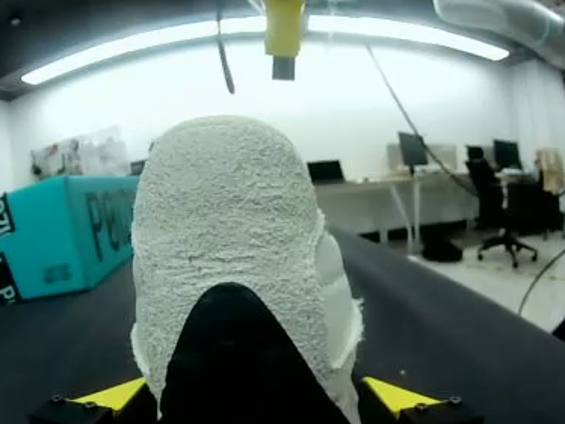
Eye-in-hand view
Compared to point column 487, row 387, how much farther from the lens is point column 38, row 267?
About 0.22 metres.

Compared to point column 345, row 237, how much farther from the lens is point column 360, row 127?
About 2.83 metres.

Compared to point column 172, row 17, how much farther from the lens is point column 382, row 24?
About 0.43 metres.

